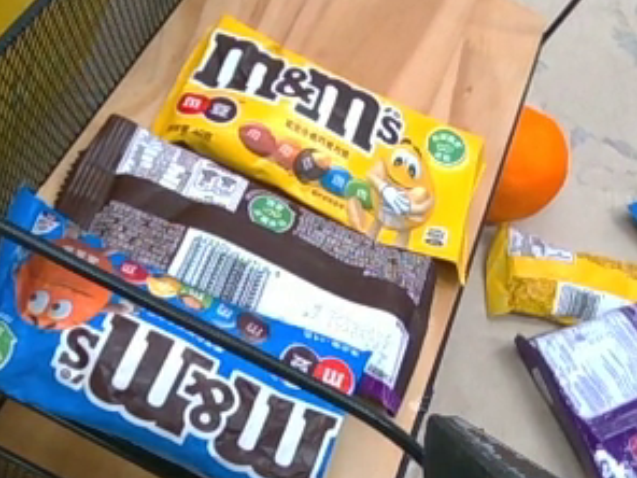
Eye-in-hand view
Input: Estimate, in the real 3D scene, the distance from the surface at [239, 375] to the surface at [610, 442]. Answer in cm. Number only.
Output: 32.2
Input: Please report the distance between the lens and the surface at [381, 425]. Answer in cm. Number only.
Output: 18.5
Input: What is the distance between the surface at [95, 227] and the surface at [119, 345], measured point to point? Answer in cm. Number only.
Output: 5.2
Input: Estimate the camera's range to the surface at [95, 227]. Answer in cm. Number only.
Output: 27.1
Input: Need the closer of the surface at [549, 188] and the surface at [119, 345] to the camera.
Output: surface at [119, 345]
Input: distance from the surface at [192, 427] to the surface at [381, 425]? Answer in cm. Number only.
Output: 6.9
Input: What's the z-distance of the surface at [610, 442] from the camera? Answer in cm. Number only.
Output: 49.2
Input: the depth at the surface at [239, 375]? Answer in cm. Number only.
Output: 24.2
